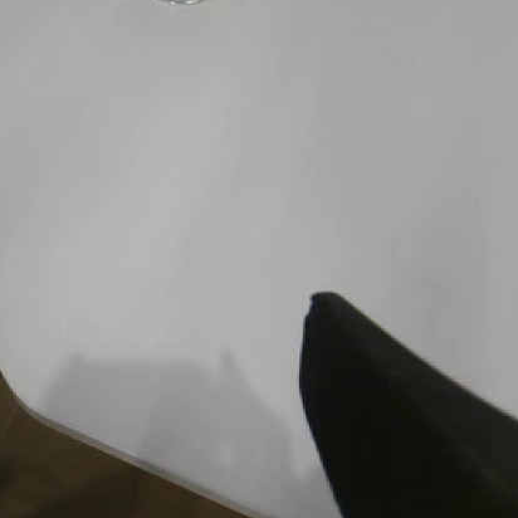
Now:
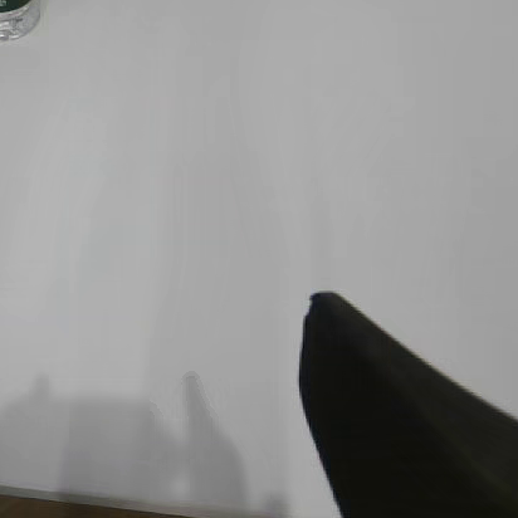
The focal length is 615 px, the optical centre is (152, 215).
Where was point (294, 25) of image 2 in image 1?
[490, 44]
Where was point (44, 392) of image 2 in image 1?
[145, 359]
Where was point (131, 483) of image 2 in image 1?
[210, 472]
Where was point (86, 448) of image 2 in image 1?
[173, 424]
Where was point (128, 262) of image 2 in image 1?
[254, 253]
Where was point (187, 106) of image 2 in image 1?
[351, 107]
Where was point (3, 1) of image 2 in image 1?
out of view
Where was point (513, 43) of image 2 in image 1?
out of view
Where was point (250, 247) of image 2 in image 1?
[386, 270]
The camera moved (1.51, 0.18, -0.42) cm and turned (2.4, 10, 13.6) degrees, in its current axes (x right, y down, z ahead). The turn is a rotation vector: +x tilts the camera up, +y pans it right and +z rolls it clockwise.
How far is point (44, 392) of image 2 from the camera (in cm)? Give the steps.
Match in image 1: (145, 359)
Lens distortion: small
With the camera's turn undone = (145, 359) rotated by (-2.4, -10, -13.6) degrees = (75, 399)
Disparity in x = 75 - 44 = 31 px
Pixels from centre = 75 - 152 = -77 px
Depth = (focal length * move right - pixels from centre * move ahead) / disparity = (615 * 1.51 - (-77) * (-0.42)) / 31 = (928.65 - 32.34) / 31 = 896.31 / 31 = 28.9 cm
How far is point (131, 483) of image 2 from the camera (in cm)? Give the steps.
Match in image 1: (210, 472)
Lens distortion: small
With the camera's turn undone = (210, 472) rotated by (-2.4, -10, -13.6) degrees = (166, 491)
Disparity in x = 166 - 131 = 35 px
Pixels from centre = 166 - 152 = 14 px
Depth = (focal length * move right - pixels from centre * move ahead) / disparity = (615 * 1.51 - 14 * (-0.42)) / 35 = (928.65 - (-5.88)) / 35 = 934.53 / 35 = 26.7 cm
